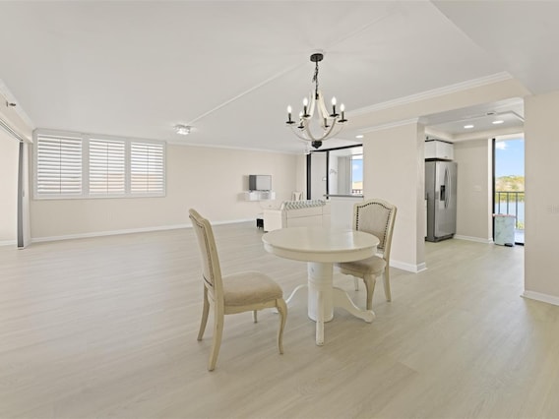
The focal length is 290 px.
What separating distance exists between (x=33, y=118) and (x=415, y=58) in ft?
20.6

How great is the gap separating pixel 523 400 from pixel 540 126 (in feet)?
8.99

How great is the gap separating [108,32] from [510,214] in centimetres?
718

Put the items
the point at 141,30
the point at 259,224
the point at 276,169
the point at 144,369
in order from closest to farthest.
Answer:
the point at 144,369 < the point at 141,30 < the point at 259,224 < the point at 276,169

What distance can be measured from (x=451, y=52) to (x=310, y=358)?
9.41 feet

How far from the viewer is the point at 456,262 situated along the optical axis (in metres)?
4.65

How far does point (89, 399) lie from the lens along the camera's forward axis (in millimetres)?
1577

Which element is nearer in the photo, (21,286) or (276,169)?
(21,286)

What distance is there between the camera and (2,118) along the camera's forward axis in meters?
3.65

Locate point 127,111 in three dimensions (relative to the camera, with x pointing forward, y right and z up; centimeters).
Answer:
(474, -256, 165)

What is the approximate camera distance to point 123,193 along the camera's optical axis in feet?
23.5

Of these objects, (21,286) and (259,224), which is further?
(259,224)

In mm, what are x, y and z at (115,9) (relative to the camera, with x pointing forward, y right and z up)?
(2004, -1171, 1427)

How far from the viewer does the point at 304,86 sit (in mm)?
3608

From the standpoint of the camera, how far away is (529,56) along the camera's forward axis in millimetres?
2188

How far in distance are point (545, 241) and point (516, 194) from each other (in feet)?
13.4

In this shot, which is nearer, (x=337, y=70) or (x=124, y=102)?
(x=337, y=70)

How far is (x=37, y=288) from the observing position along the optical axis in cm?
328

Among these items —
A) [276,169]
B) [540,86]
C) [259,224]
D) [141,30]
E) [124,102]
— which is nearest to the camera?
[141,30]

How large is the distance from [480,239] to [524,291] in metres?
3.41

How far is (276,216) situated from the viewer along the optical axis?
711 centimetres

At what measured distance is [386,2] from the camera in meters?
1.96

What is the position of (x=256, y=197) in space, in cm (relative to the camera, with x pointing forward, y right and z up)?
(957, -79, 41)
